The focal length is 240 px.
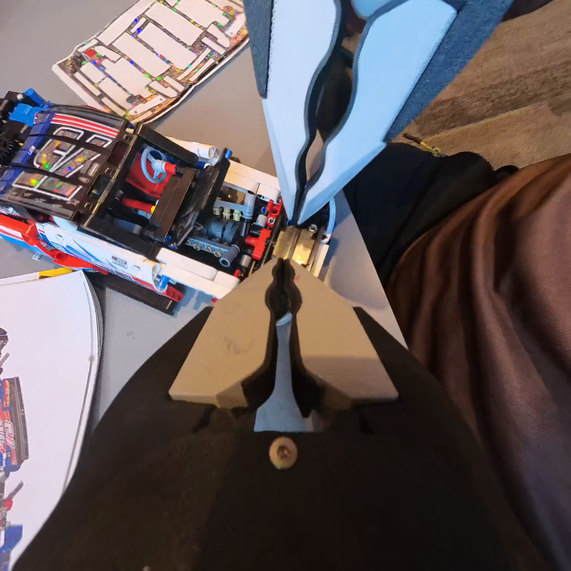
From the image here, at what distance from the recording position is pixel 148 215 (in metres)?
0.200

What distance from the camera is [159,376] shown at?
69 millimetres

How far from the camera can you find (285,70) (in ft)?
0.327

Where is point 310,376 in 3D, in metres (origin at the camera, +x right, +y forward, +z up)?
(0.007, 0.070, -0.026)

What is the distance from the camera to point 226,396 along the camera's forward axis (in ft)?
0.212

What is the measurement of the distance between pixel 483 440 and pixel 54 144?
12.43 inches

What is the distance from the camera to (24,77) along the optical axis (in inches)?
10.63

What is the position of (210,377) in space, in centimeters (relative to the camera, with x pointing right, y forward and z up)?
(-2.2, 6.9, -2.7)

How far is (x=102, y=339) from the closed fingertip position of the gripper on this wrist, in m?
0.162

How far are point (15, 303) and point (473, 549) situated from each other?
31.0 centimetres

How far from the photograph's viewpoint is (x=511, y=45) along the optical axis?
1.031 m

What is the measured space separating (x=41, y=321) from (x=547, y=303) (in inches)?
13.55

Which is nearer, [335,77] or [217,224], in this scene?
[217,224]

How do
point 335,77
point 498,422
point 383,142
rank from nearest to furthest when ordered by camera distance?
point 383,142 → point 498,422 → point 335,77

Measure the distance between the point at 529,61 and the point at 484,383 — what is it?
5.261 feet

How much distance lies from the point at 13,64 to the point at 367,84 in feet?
1.406

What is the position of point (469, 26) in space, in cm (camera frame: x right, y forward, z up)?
(6.0, 7.8, 8.5)

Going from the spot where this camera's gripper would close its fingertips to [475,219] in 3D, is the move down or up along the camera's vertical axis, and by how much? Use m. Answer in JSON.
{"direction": "up", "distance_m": 0.037}

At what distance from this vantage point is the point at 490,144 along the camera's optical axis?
3.074 ft

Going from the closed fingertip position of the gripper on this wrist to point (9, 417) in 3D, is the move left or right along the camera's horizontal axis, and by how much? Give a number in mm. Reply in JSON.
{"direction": "left", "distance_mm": 207}

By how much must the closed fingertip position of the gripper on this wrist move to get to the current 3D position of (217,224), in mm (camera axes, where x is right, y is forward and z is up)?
(-47, 14, 27)

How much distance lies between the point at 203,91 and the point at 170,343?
273mm

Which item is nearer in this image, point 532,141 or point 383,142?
point 383,142

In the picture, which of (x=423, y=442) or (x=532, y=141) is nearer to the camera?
(x=423, y=442)

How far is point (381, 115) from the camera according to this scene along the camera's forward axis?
0.100 metres

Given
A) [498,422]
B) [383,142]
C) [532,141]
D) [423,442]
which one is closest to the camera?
[423,442]

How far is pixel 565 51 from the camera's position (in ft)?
3.282
